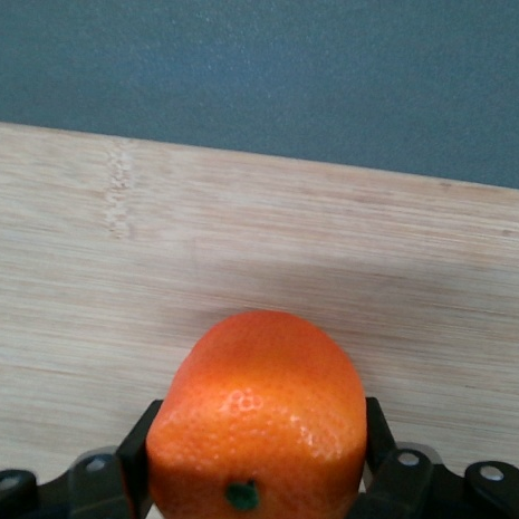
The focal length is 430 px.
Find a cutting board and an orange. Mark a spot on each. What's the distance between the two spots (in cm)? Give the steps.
Cutting board: at (484, 307), depth ≈ 15.4 cm
Orange: at (257, 440), depth ≈ 11.0 cm
Difference across the image ≈ 8.3 cm
Depth difference = 15.4 - 11.0 = 4.4 cm
Straight-line distance = sqrt(difference across the image^2 + depth difference^2) = sqrt(8.3^2 + 4.4^2) = 9.4 cm
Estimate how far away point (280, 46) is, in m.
0.149
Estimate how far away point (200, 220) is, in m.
0.151
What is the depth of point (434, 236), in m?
0.149
